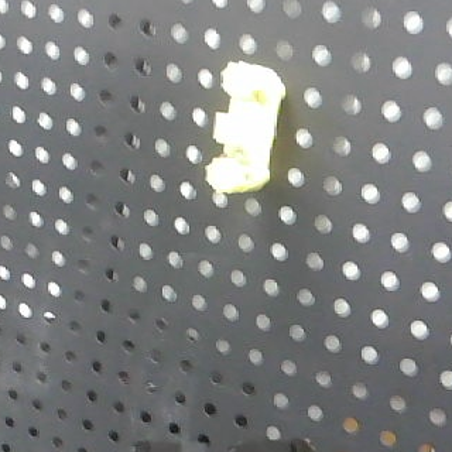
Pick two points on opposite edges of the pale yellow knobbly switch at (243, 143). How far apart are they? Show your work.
Actual size ≈ 5.3 cm
Edges: (235, 193), (256, 65)
Size in the image = √((256 − 235)² + (193 − 65)²) = 130 px
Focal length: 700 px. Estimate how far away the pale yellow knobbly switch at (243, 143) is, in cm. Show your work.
Distance = focal length × actual size ÷ size in the image = 700 × 5.3 ÷ 130 = 28.5 cm
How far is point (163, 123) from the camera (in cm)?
31.4
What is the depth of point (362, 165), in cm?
28.0
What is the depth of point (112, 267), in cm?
33.9
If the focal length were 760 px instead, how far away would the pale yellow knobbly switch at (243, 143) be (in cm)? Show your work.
Distance = focal length × actual size ÷ size in the image = 760 × 5.3 ÷ 130 = 31.0 cm
